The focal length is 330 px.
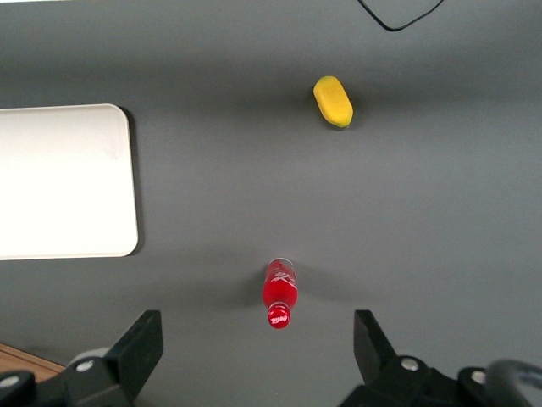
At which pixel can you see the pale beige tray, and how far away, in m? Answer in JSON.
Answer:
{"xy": [63, 178], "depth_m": 0.580}

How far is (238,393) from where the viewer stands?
2.021 ft

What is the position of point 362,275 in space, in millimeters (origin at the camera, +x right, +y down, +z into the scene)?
(158, 128, 587)

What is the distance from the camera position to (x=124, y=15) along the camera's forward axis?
550 mm

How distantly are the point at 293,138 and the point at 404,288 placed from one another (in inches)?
13.19

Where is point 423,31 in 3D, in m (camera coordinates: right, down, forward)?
(0.250, -0.289, 0.543)

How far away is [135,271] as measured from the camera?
1.955ft

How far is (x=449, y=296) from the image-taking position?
0.588 meters

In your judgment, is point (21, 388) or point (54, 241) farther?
point (54, 241)

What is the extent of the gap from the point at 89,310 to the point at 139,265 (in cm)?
13.3

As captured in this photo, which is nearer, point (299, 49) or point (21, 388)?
point (21, 388)

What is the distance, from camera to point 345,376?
608 mm

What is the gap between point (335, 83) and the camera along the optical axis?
0.509 m

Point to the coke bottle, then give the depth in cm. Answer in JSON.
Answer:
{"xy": [280, 292], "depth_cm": 44.8}

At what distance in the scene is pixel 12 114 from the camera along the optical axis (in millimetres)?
571

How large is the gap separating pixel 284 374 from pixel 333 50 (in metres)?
0.588

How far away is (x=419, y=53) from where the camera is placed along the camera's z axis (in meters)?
0.546

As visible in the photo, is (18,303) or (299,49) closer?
(299,49)

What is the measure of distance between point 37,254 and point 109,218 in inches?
6.13
